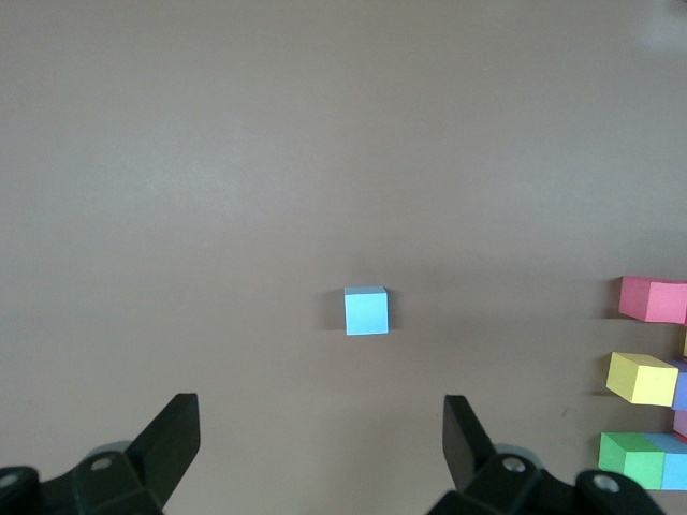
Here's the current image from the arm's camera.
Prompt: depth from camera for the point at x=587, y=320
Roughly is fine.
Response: 67 centimetres

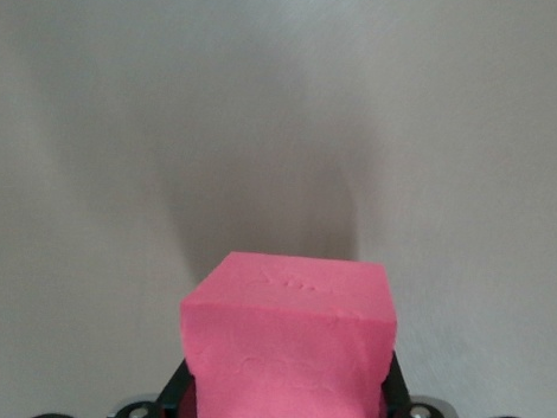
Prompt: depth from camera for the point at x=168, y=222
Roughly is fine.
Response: 22 centimetres

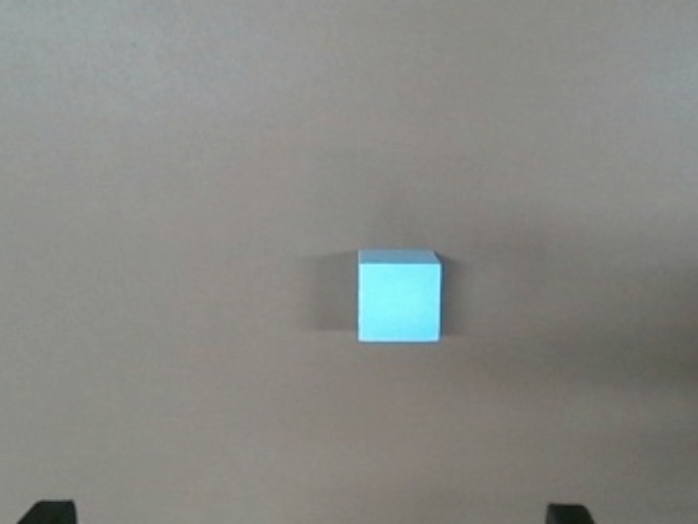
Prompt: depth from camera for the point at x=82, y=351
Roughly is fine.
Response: 65 centimetres

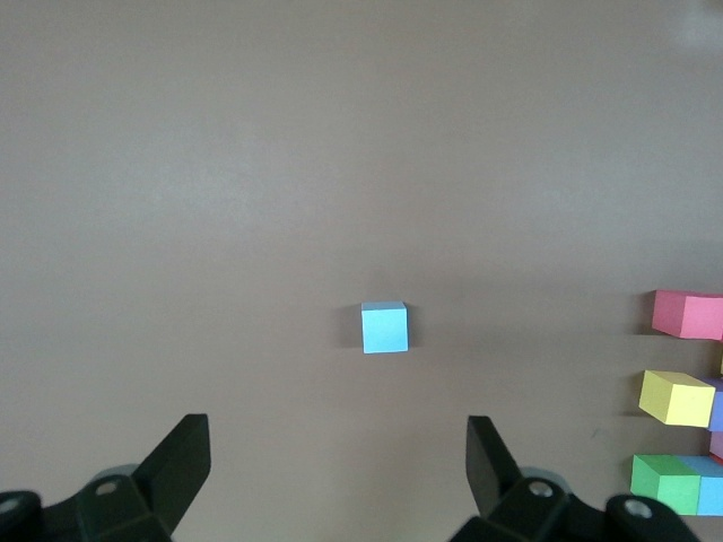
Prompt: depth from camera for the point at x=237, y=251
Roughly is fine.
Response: 63 centimetres

